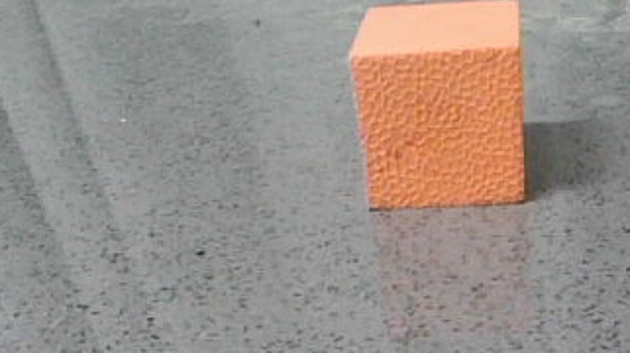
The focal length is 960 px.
What width must the gripper clear to close on the orange block? A rough figure will do. Don't use digits.
Answer:
fifty-nine millimetres
What depth would a depth sensor at the camera report for the orange block? A rough figure will do. Don't use digits.
Answer:
three hundred thirty-eight millimetres
